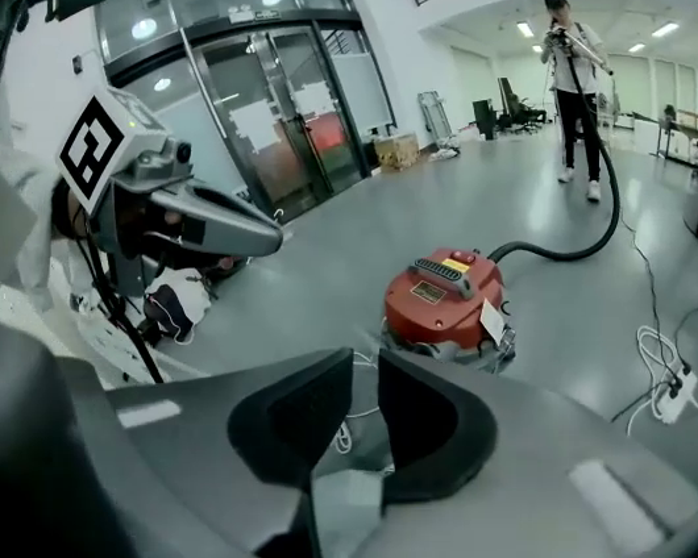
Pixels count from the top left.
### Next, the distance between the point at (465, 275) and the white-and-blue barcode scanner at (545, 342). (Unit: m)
The camera can't see the white-and-blue barcode scanner from here.

### The vacuum closer than 0.2 metres to the lens?
no

### Measured from the camera, is the point at (412, 115) farther than the point at (451, 227)?
yes

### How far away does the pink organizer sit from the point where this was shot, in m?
No pink organizer in view, so I can't say.

